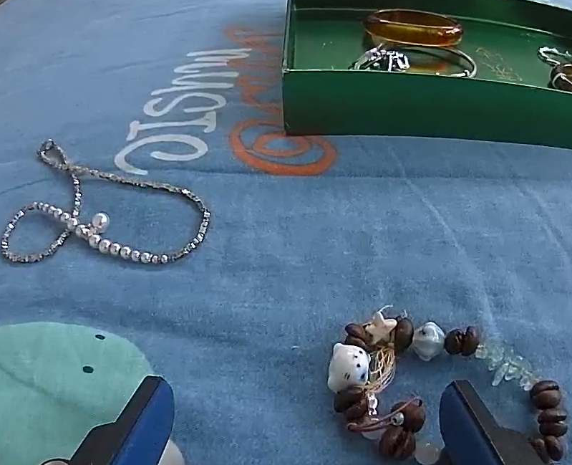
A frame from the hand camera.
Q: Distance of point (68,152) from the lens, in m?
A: 0.222m
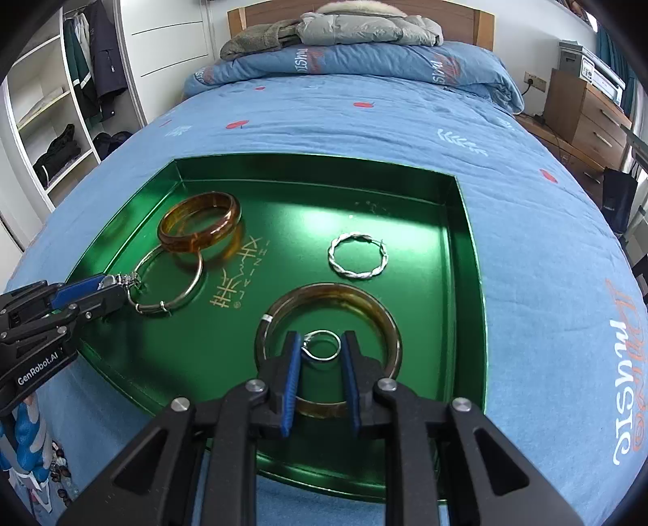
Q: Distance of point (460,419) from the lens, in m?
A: 0.055m
